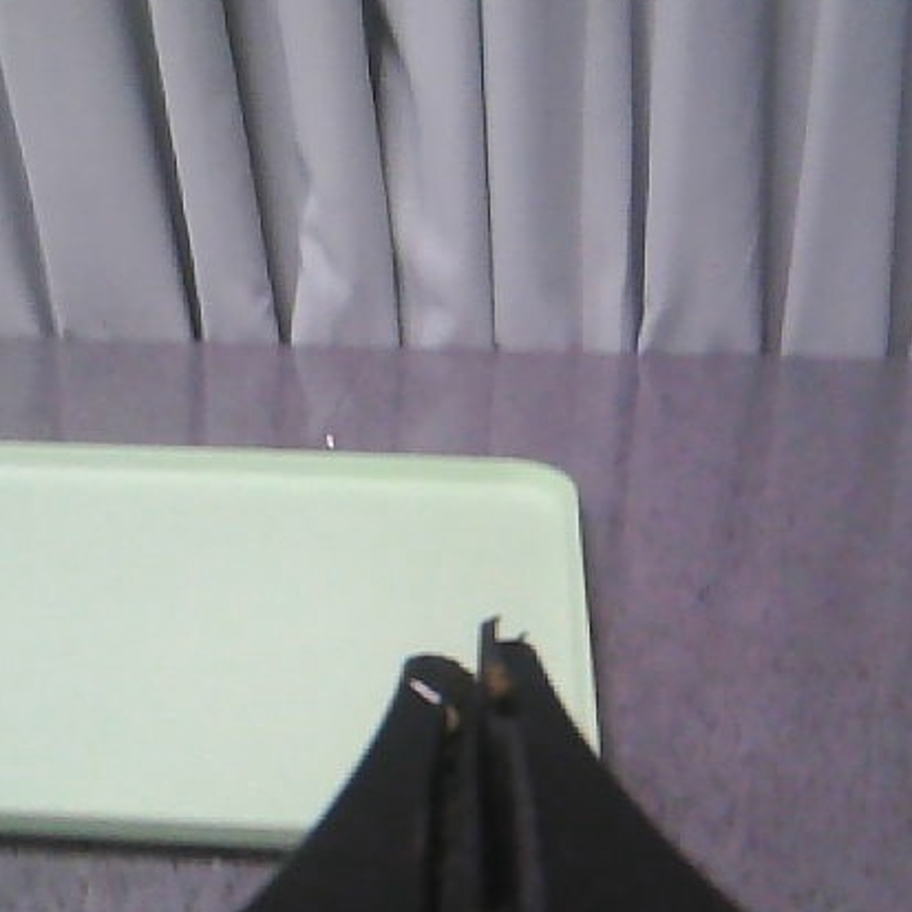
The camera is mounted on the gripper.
**Question:** Please report the left/right offset of the light-green tray at [85, 617] from the gripper. Round it. Answer "N/A" if you can't see it.
**Answer:** 0.14 meters left

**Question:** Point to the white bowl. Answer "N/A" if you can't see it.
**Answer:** N/A

